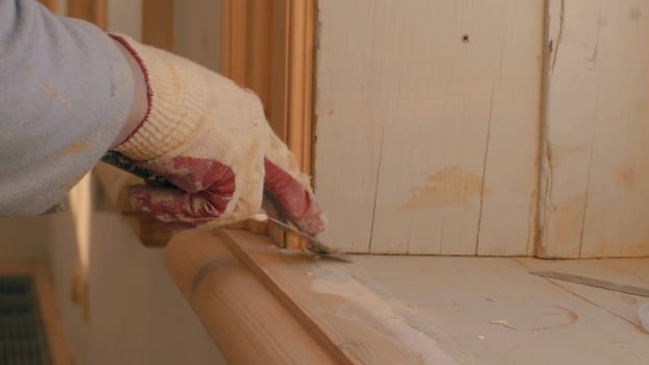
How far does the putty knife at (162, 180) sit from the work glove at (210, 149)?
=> 70 mm
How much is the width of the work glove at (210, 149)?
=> 114 mm
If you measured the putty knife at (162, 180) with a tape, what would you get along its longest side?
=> 196 mm
